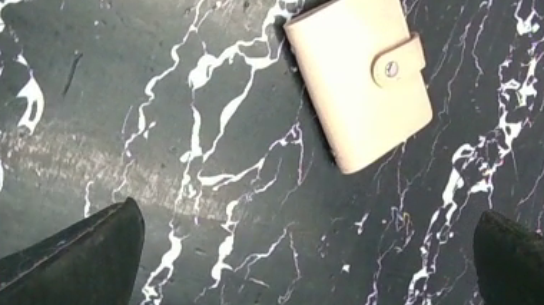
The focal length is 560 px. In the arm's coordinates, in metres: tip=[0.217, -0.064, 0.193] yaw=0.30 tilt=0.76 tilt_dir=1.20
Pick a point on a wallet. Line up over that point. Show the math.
Wallet: pixel (358, 55)
Spot straight below the gripper: (138, 93)
Gap right in the picture ≈ 0.128 m
Gap up in the picture ≈ 0.014 m
Picture right, in the arm's axes = (cos(yaw), sin(yaw)) = (cos(0.30), sin(0.30)) = (0.955, 0.296)
Picture up, in the arm's axes = (-sin(yaw), cos(yaw)) = (-0.296, 0.955)
Move = gap right × picture right + gap up × picture up = 0.128 × (0.955, 0.296) + 0.014 × (-0.296, 0.955) = (0.118, 0.051) m
New position = tip + move = (0.217, -0.064) + (0.118, 0.051) = (0.335, -0.013) m
Distance to move = √(0.118² + 0.051²) = 0.129 m
Lined up before moving (within 0.02 m)? 0.129 ≥ 0.02, so no
